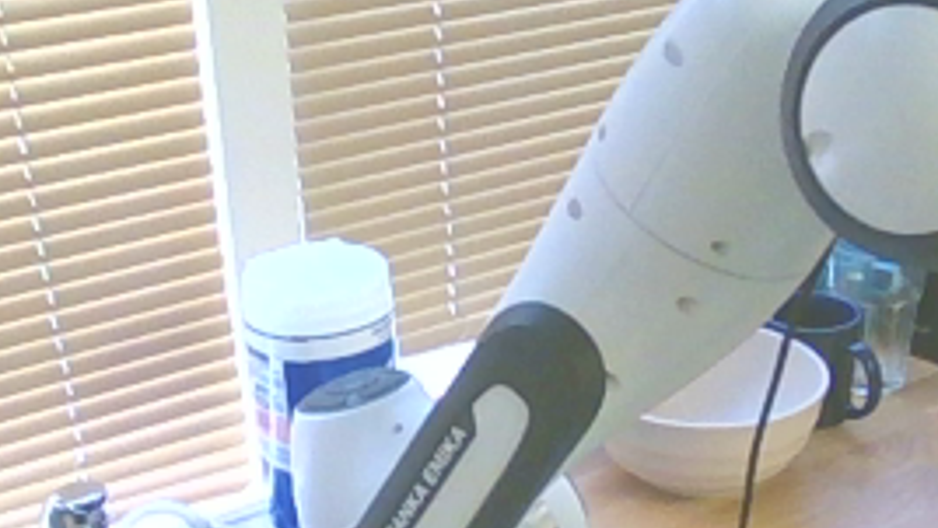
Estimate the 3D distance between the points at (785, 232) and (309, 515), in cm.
35.0
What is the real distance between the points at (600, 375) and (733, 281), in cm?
6.6
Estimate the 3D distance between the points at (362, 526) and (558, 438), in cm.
12.1
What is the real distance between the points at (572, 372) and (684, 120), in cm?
11.2
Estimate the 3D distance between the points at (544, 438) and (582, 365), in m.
0.037
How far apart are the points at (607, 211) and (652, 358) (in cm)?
6.4
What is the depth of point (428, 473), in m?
0.617
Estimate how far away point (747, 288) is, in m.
0.560
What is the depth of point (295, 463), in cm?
78.5
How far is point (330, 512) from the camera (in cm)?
77.4
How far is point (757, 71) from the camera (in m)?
0.506
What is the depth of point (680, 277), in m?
0.557
